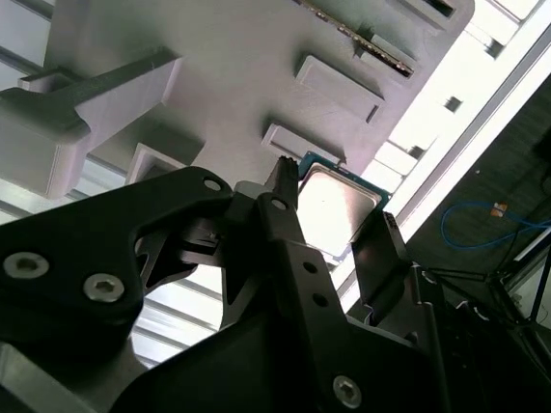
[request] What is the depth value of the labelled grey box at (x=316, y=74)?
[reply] Estimated at 23.3 centimeters.
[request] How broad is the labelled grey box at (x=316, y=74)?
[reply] 1.6 centimeters, roughly.
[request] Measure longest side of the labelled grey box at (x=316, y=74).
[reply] 5.5 centimeters end to end.
